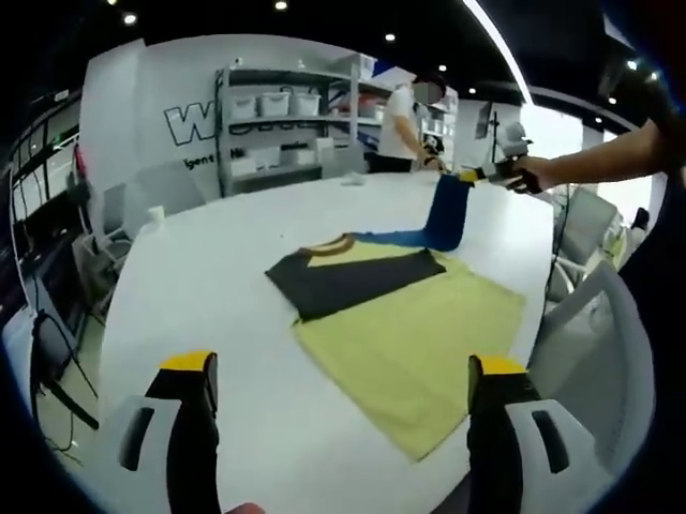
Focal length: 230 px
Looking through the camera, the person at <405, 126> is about 138 cm away.
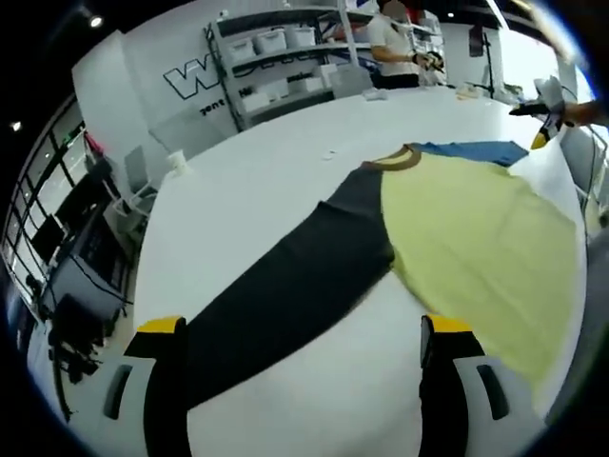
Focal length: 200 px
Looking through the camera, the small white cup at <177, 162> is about 60 cm away.
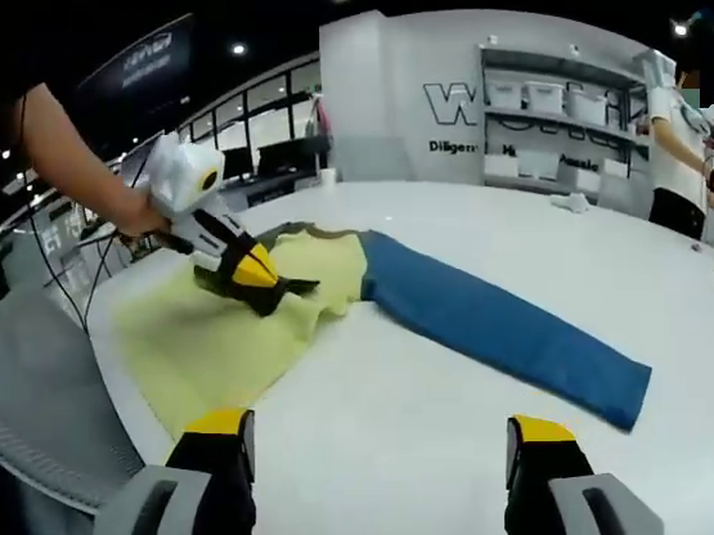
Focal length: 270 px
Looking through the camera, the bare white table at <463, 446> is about 12 cm away.
